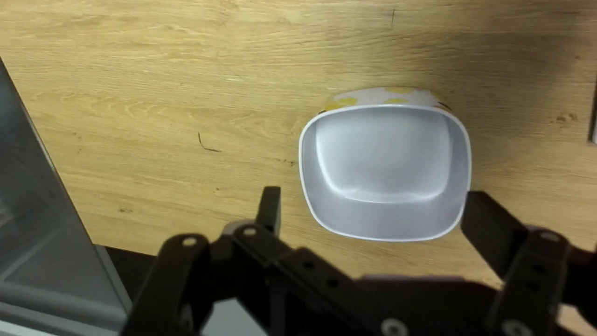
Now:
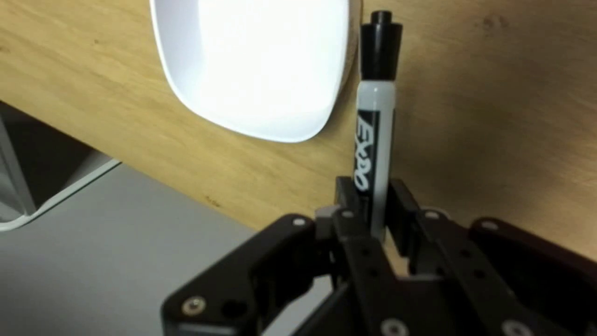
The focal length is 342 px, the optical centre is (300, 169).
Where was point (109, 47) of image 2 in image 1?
[231, 192]
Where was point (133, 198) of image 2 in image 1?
hidden
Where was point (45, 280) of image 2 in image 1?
out of view
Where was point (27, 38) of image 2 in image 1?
[152, 199]
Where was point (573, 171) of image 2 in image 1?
out of view
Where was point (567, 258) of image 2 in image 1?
on the gripper
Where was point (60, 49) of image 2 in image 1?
[184, 202]
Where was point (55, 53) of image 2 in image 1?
[178, 205]
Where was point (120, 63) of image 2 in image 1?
[241, 201]
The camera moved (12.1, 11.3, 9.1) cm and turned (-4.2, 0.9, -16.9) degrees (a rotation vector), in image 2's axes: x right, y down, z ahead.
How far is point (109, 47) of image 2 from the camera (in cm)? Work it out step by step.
In image 1: (231, 192)
Lens distortion: small
Corrected for the turn = (231, 192) rotated by (4.2, -0.9, 16.9) degrees = (225, 145)
Parallax in x = 225 - 109 = 116 px
Pixels from centre = 225 - 300 = -75 px
Depth = (focal length * move right - pixels from centre * move ahead) / parallax = (342 * 12.1 - (-75) * 9.1) / 116 = (4138.2 - (-682.5)) / 116 = 4820.7 / 116 = 41.6 cm
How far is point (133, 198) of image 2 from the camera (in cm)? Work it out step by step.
In image 1: hidden, so can't triangulate
Estimated depth ~ 83.2 cm
